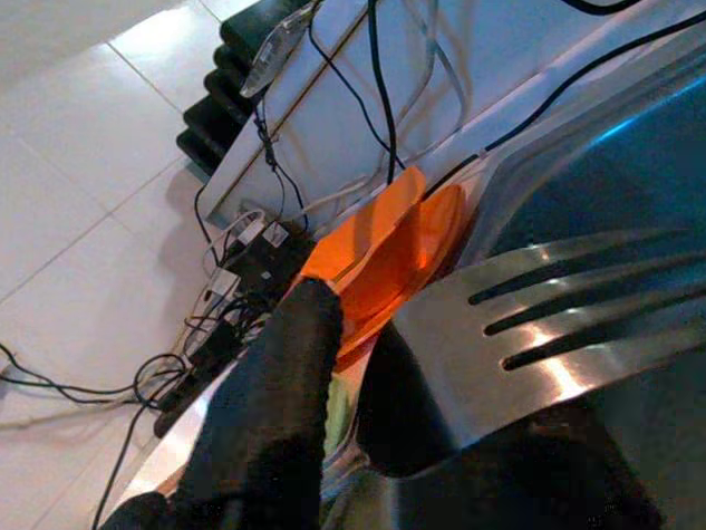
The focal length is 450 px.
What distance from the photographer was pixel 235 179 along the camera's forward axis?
2.527 feet

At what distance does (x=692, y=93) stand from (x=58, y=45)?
1024 millimetres

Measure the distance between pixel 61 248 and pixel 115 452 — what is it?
35.9cm

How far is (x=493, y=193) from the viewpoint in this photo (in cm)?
39.7

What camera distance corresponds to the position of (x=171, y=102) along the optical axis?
949mm

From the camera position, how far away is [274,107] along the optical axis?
1.923 ft

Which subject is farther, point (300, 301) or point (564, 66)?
point (564, 66)

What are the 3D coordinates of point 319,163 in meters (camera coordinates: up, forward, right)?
(0.144, 0.637, -0.048)

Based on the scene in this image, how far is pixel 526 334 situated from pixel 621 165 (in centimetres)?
31.5

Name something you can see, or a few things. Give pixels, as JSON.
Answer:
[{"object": "tines", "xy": [555, 320]}]

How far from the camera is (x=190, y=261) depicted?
0.882m

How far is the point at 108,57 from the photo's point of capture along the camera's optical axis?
904 mm

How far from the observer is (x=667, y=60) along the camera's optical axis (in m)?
0.323

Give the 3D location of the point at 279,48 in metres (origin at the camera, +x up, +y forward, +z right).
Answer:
(0.235, 0.483, -0.080)

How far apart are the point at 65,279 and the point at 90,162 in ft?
0.750

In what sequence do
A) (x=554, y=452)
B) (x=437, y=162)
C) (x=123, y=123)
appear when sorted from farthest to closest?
(x=123, y=123) → (x=437, y=162) → (x=554, y=452)

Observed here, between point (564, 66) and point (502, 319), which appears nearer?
point (502, 319)

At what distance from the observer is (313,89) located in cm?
54.0
